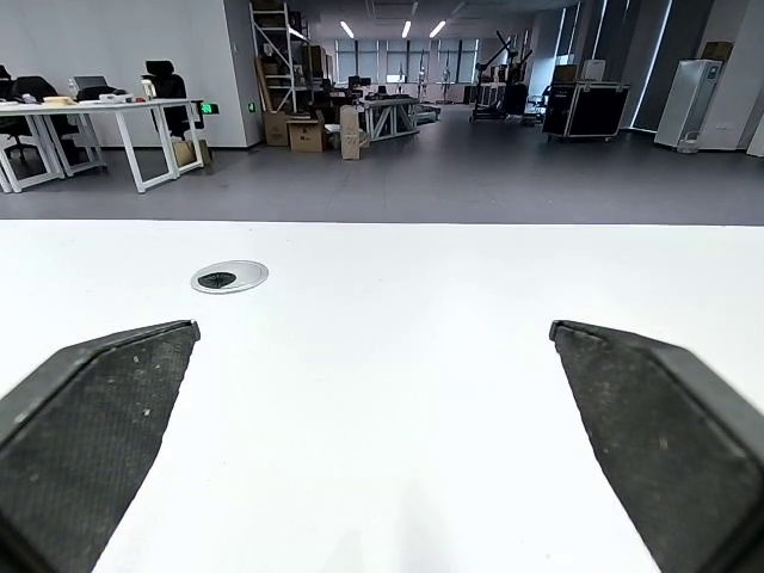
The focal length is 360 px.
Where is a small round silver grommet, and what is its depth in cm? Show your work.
Location: (229, 278)
Edge pixels: (191, 281), (268, 273)
Apparent size = sqrt((268 - 191)**2 + (281 - 273)**2) = 77 px
Real size ~ 7.9 cm
Depth = focal length * real size / apparent size = 360 * 7.9 / 77 = 36.9 cm
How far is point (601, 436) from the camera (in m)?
0.079
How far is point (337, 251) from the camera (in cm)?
43.7
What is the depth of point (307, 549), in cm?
17.1
